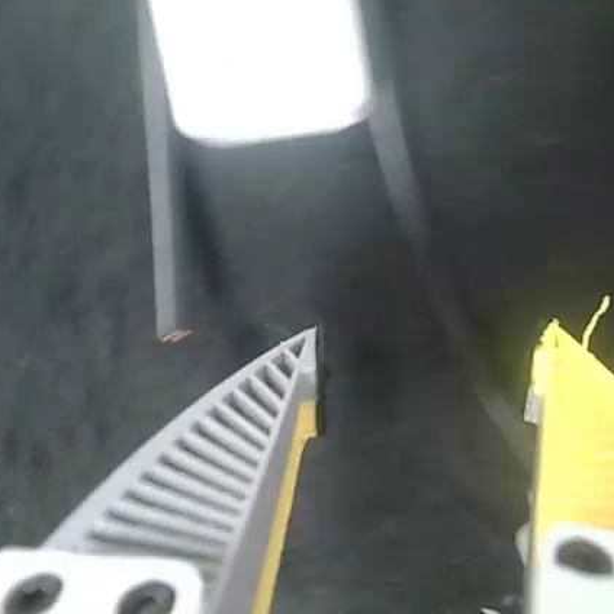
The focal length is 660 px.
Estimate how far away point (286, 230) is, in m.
0.134
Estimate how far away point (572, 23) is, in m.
0.138
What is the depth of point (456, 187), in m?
0.136
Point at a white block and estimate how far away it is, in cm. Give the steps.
Location: (256, 26)
Opposite edges: (155, 35), (356, 8)
Span in the image = √((356 - 155)² + (35 - 8)²) = 203 px
Actual span ≈ 3.8 cm
Distance from the camera = focal length × actual span / span in the image = 660 × 3.8 / 203 = 12.4 cm
